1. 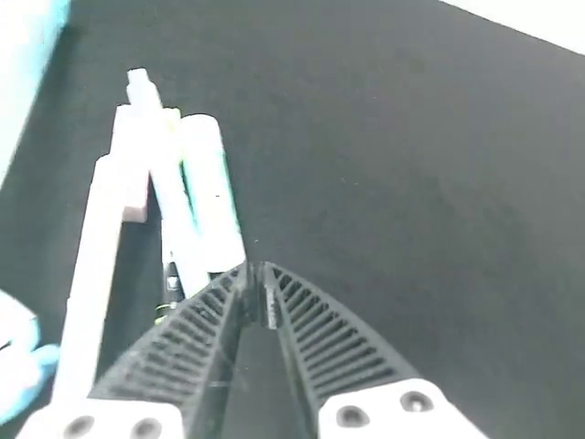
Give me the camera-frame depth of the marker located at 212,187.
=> Around 19.9 cm
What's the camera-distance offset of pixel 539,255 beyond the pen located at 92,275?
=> Around 9.9 cm
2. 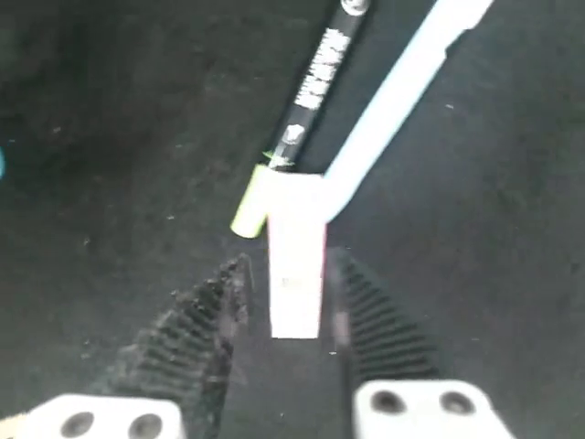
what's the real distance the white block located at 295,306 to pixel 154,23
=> Around 9.9 cm
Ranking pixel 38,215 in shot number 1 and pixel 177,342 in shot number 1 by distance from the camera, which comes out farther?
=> Pixel 38,215 in shot number 1
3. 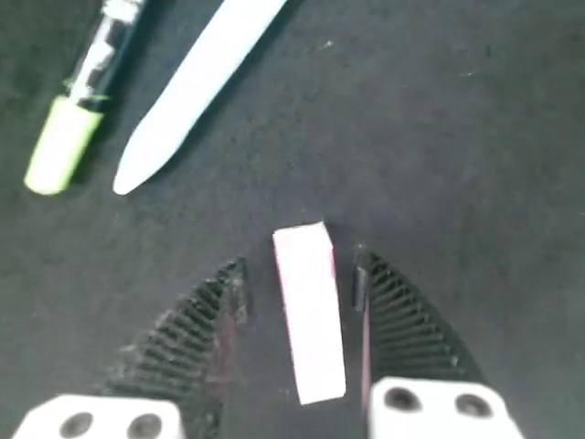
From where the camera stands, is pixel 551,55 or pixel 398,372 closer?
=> Pixel 398,372
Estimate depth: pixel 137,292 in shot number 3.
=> Around 13.7 cm
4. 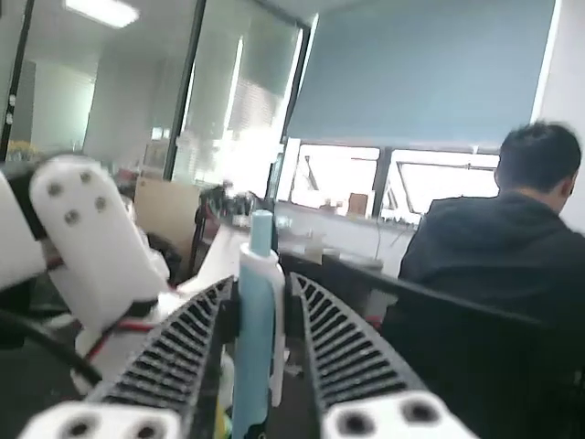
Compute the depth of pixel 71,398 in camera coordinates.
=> Around 48.6 cm
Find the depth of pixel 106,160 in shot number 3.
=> Around 11.9 cm
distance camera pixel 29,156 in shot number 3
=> Around 11.7 cm
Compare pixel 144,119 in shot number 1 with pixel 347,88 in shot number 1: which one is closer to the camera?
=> Pixel 144,119 in shot number 1
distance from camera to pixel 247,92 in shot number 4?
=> Around 363.7 cm
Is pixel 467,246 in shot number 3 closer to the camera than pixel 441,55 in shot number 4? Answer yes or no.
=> Yes
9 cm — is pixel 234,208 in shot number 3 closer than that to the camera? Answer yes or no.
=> No
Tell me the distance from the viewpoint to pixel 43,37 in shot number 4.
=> Around 284.6 cm
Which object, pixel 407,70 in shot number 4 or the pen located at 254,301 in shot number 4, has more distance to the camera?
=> Pixel 407,70 in shot number 4
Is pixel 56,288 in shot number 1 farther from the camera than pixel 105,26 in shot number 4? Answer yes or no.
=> No
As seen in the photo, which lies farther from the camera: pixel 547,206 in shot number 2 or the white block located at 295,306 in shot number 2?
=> Pixel 547,206 in shot number 2
